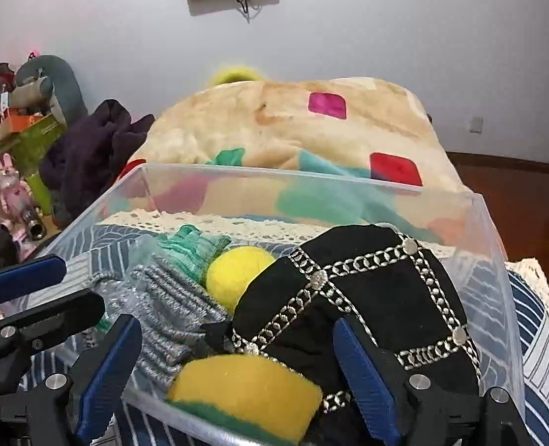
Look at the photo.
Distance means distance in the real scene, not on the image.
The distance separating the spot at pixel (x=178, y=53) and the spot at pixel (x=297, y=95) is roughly 96.6 centimetres.
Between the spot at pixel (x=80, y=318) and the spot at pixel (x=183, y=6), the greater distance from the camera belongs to the spot at pixel (x=183, y=6).
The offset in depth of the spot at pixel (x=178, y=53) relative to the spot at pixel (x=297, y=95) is 61.4 centimetres.
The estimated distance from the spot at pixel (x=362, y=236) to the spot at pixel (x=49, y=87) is 176.9 centimetres.
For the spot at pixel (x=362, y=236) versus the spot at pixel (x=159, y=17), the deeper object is the spot at pixel (x=159, y=17).
